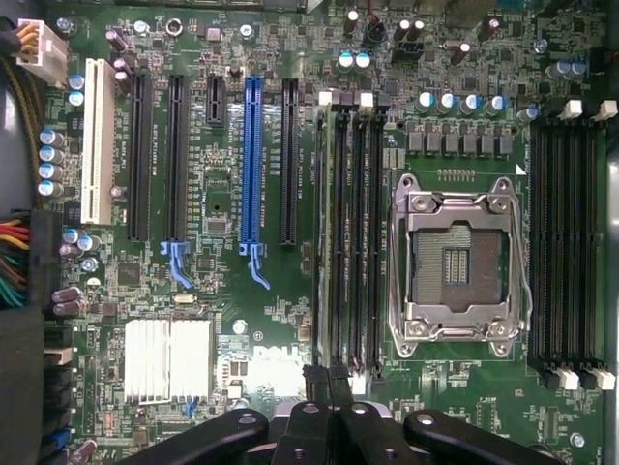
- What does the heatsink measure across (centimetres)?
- The breadth of the heatsink is about 4.4 cm.
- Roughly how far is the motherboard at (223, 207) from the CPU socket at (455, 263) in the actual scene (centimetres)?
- The vector from the motherboard to the CPU socket has a length of 13.4 cm.
